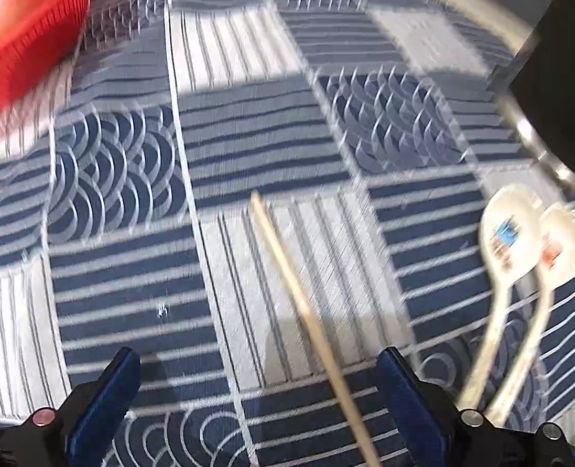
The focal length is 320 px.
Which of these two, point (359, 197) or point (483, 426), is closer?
point (483, 426)

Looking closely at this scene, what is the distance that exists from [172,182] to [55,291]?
0.240 feet

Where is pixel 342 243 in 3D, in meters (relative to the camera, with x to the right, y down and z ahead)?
(0.023, 0.004, 0.133)

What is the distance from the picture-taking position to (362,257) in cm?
13.2

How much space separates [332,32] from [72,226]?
0.191 metres

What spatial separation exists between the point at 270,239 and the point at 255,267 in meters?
0.013

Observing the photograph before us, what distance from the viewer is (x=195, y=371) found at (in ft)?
0.364

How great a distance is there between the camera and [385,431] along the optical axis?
108 mm

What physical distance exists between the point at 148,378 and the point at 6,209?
0.402 ft

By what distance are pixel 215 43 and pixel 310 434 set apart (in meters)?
0.210

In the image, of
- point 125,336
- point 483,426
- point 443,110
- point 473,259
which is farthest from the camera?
point 443,110

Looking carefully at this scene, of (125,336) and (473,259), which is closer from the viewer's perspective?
(125,336)

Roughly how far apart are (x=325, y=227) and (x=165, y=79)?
0.120 m

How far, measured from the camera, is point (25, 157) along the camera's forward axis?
0.445ft

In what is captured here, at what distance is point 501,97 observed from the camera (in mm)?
171

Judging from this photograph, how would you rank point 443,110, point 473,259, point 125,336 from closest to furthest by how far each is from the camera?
point 125,336 < point 473,259 < point 443,110

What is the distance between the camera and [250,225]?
0.132 m

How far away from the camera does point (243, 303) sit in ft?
0.399

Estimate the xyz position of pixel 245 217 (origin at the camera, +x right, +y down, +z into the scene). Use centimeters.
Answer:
(-1.7, -0.7, 13.3)

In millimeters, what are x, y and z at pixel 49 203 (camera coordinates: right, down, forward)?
(-116, -18, 128)

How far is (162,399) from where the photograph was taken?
106 millimetres

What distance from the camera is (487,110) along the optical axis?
0.173 meters
